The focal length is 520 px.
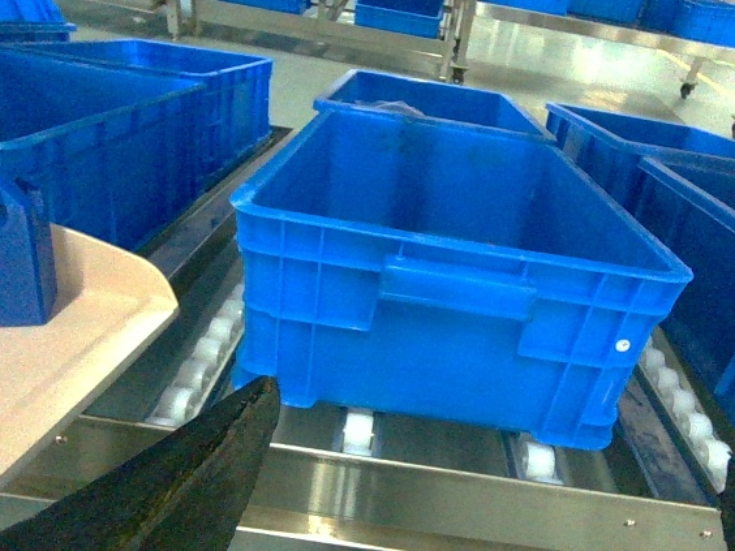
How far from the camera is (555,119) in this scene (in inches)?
41.64

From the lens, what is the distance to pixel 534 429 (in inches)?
15.62

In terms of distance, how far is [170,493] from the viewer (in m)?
0.071

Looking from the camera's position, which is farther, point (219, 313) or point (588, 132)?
point (588, 132)

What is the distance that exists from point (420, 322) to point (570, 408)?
0.142 meters

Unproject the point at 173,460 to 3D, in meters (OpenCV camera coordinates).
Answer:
(-0.028, 0.027, 0.076)

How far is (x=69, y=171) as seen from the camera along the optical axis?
0.491 meters

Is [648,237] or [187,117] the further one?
[187,117]

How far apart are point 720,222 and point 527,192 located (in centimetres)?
26.4

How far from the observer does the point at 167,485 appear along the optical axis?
0.072 m

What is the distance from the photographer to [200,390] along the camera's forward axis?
422 mm

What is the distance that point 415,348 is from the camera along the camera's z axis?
15.01 inches

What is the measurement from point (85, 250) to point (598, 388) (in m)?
0.379

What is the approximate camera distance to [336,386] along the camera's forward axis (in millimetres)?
407

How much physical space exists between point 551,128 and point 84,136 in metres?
0.876

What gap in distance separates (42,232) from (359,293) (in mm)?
195

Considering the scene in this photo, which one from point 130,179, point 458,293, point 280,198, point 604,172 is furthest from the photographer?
point 604,172

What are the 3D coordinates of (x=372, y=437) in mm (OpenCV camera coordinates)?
(4, 130, 418)

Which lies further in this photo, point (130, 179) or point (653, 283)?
point (130, 179)

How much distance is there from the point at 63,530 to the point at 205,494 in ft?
0.061

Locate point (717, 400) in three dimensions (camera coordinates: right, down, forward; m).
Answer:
(0.350, 0.125, 0.502)

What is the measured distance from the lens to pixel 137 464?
0.077 metres

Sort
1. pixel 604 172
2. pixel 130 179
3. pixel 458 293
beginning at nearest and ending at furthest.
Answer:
pixel 458 293, pixel 130 179, pixel 604 172
